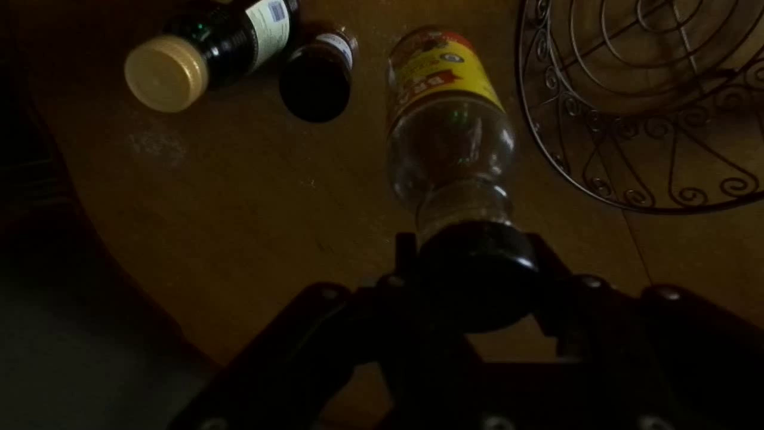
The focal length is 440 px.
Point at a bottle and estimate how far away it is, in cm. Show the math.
Position in the image: (314, 84)
Edge pixels: (284, 66), (351, 77)
Span in pixels = √((351 − 284)² + (77 − 66)²) = 68 px
Physical span ≈ 4.6 cm
Depth = focal length × physical span ÷ span in pixels = 440 × 4.6 ÷ 68 = 29.8 cm
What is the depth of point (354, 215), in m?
0.506
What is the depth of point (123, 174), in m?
0.482
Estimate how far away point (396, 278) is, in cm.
12.7
